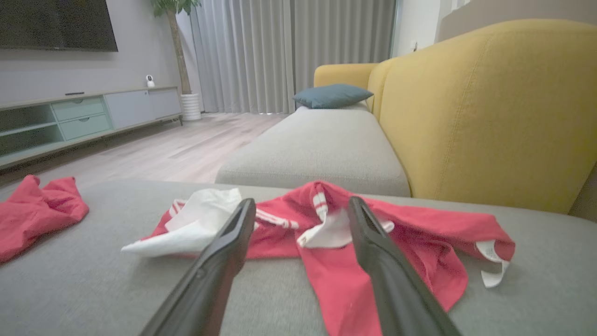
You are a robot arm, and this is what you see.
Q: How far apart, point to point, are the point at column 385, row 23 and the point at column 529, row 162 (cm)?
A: It's about 344.4 centimeters.
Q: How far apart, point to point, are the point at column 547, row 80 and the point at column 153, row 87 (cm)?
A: It's about 310.1 centimeters.
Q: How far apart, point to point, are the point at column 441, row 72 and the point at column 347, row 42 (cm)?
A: It's about 326.4 centimeters.
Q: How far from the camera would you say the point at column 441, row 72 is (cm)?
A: 50.9 centimeters from the camera.
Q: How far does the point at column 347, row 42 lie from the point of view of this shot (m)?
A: Maybe 3.216 meters.
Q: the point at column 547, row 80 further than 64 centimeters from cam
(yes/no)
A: no
